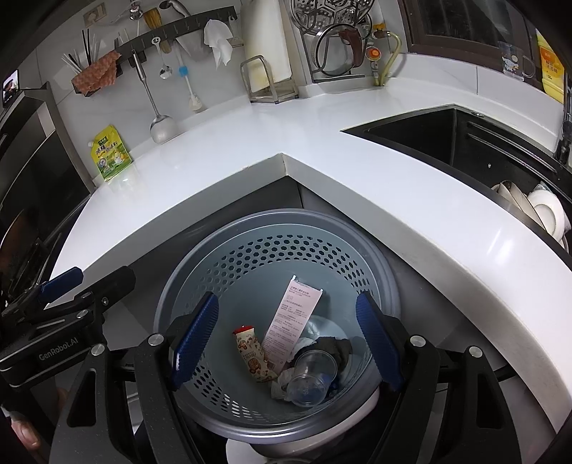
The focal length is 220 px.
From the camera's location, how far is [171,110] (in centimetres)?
58.7

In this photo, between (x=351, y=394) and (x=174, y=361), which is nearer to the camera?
(x=174, y=361)

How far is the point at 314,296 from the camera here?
0.341m

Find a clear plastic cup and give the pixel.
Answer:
[311, 375]

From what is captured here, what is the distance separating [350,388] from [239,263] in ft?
0.789

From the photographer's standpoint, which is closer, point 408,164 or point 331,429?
point 331,429

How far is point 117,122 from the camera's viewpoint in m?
0.499

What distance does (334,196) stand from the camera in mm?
215

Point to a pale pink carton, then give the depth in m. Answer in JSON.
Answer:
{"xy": [291, 323], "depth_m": 0.356}

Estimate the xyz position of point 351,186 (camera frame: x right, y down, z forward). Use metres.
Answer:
(0.057, -0.050, 0.183)

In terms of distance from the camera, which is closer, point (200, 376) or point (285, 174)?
point (200, 376)

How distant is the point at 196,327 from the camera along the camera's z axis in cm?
8.5

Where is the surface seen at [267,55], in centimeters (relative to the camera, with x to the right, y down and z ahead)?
(-5.4, -52.8, 44.5)

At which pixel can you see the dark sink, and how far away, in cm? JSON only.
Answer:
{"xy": [447, 132], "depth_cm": 37.4}

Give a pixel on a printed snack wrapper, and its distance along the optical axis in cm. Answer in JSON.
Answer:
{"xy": [252, 352], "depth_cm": 33.6}

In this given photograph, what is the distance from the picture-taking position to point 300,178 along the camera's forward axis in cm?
26.3

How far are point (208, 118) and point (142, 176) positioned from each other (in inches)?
16.25

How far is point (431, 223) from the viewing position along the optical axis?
134 mm

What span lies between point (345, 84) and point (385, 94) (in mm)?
145

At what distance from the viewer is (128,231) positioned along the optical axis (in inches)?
9.16

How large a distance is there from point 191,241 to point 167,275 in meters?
0.070
